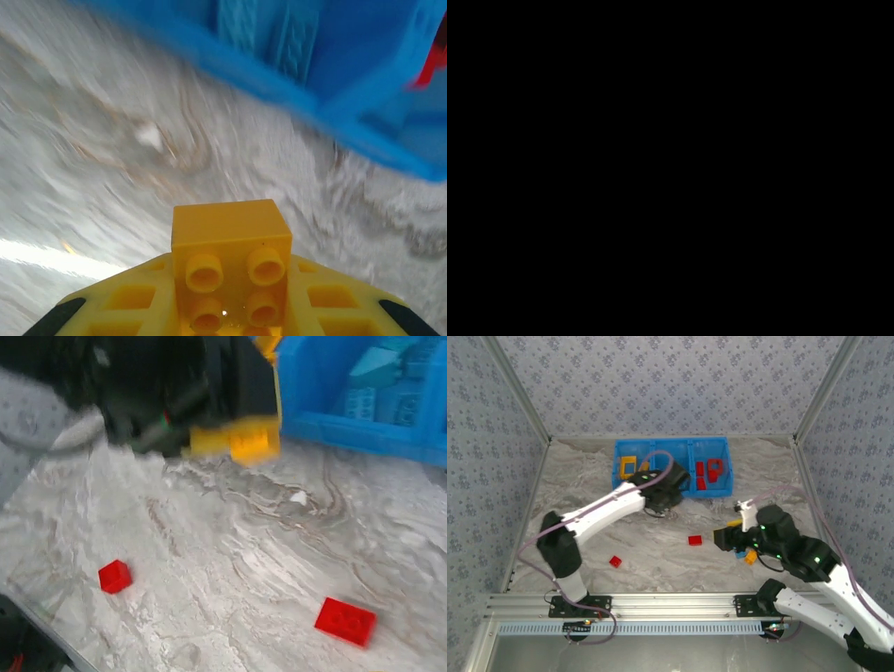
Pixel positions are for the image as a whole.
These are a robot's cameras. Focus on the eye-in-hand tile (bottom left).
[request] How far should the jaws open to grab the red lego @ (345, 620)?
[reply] 3.2 cm
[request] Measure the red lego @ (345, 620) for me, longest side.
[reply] 5.0 cm
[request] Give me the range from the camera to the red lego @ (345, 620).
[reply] 33.0 cm
